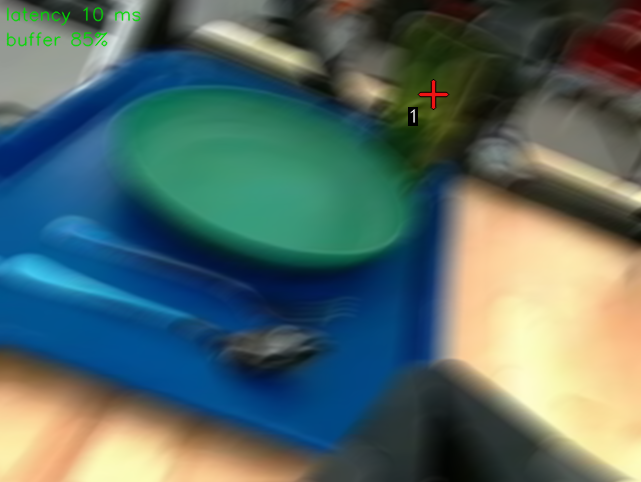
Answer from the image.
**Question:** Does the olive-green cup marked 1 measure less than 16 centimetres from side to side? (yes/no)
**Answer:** Yes.

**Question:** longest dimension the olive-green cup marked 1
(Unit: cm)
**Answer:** 13.2 centimetres.

